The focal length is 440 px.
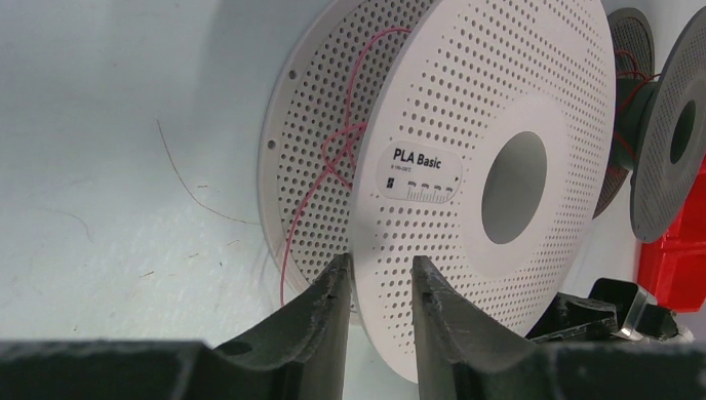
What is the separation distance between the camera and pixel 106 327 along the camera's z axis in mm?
169

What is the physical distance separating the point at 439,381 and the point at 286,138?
5.63 inches

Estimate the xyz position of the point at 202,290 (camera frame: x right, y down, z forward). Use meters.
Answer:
(-0.063, 0.038, 0.189)

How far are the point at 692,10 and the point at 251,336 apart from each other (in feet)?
2.010

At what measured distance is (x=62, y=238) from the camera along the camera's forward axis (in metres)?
0.152

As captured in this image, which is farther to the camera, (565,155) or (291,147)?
(565,155)

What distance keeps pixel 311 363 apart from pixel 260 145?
0.135 m

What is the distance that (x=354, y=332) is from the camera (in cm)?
25.6

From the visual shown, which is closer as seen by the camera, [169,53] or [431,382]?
[431,382]

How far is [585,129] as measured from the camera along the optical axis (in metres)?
0.233

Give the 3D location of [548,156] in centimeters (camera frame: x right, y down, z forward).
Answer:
(9.8, -2.2, 21.5)

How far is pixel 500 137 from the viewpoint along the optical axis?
0.184 metres

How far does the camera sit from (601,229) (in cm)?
46.8

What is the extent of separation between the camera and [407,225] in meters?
0.161

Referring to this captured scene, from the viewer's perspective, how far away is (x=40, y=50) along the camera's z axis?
13.6 cm

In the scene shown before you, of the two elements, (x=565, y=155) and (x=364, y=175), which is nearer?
(x=364, y=175)

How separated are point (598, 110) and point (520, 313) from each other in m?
0.122
